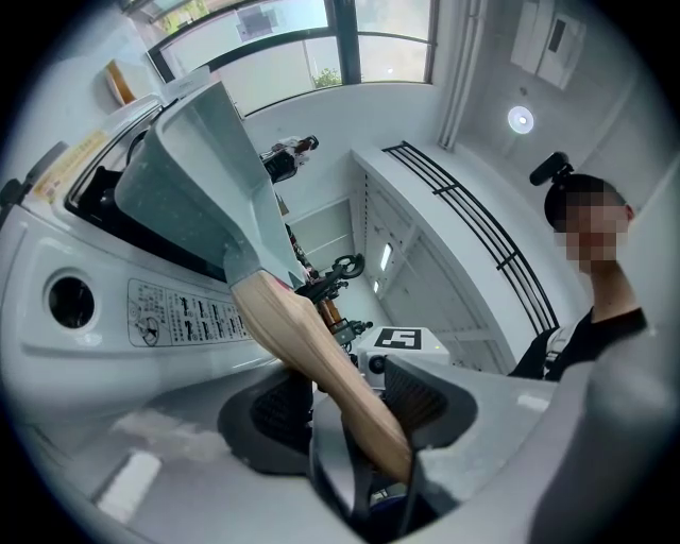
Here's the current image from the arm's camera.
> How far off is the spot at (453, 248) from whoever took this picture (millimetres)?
1855 millimetres
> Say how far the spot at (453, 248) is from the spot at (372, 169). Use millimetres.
1902 millimetres
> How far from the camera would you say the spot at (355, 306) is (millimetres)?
5945 millimetres
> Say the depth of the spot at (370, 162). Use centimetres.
254.4 centimetres
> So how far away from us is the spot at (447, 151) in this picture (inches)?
111.7 inches
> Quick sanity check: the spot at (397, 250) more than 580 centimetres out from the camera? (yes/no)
No
